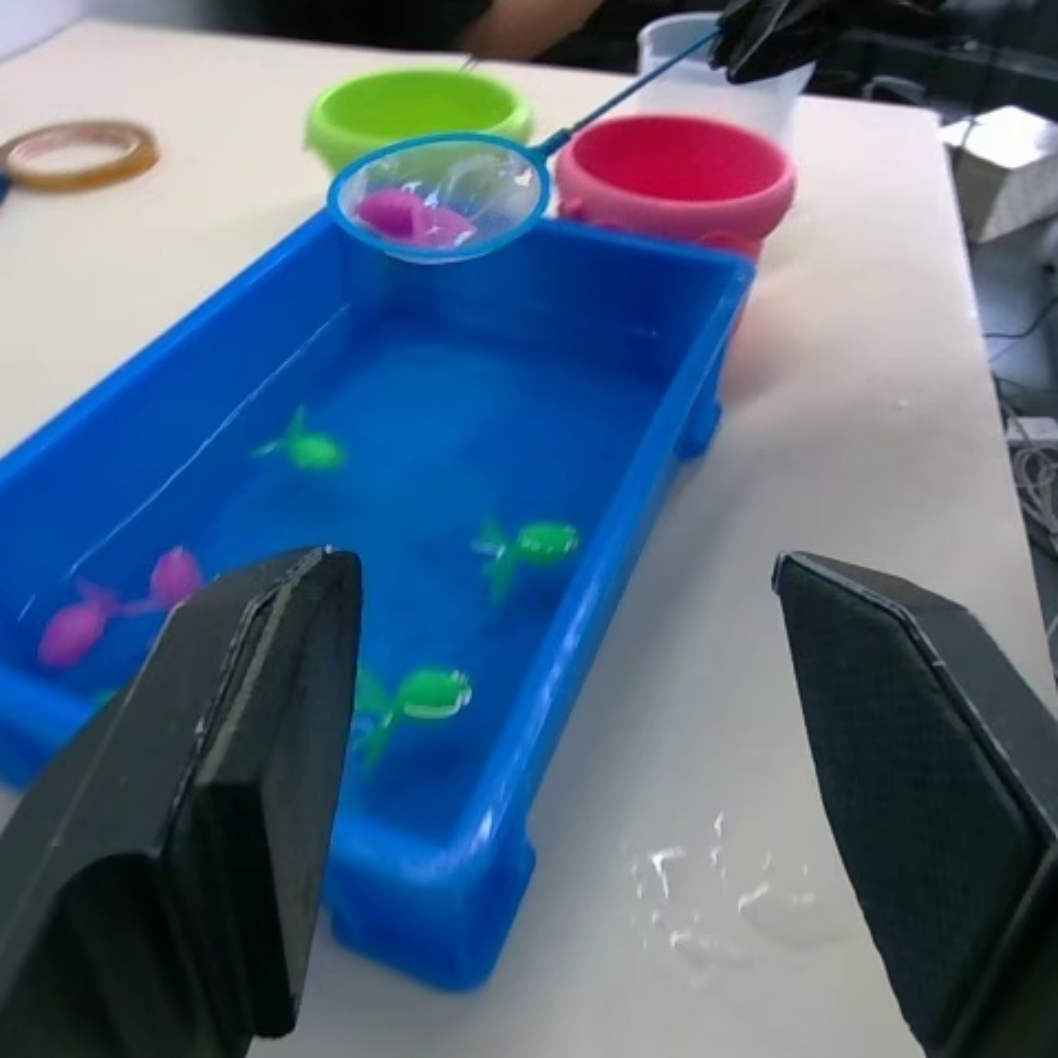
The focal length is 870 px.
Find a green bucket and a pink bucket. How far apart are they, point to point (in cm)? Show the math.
Green bucket: at (373, 111), depth ≈ 48.2 cm
Pink bucket: at (682, 177), depth ≈ 44.8 cm
Offset across the image ≈ 17.4 cm
Depth offset = 48.2 − 44.8 = 3.4 cm
Distance = √(offset across the image² + depth offset²) = √(17.4² + 3.4²) = 17.7 cm
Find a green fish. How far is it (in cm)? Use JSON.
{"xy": [309, 450], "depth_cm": 36.2}
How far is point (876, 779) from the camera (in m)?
0.075
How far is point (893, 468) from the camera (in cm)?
40.1
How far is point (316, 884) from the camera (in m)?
0.072
